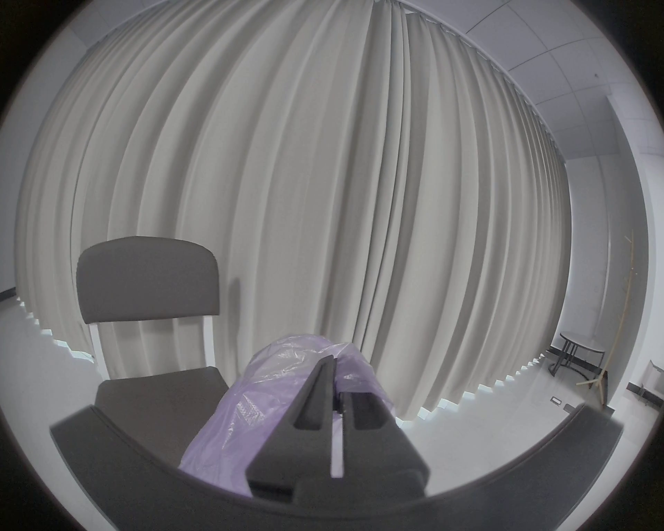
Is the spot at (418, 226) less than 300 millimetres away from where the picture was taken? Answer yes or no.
no
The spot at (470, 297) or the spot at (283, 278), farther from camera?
the spot at (470, 297)
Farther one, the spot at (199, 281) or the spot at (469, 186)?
the spot at (469, 186)
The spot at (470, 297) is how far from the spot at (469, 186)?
520 millimetres
